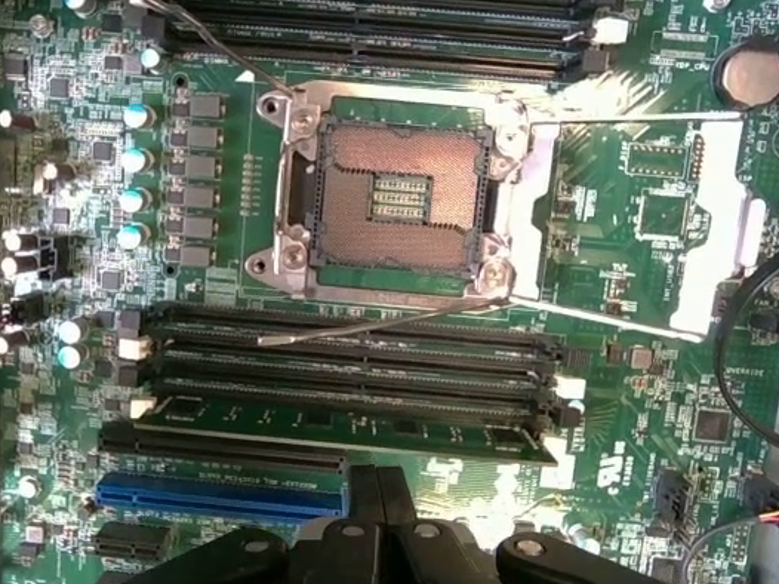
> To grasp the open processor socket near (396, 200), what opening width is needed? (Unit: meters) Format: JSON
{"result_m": 0.070}
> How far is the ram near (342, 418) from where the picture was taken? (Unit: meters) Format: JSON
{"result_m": 0.203}
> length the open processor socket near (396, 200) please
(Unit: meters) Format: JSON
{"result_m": 0.140}
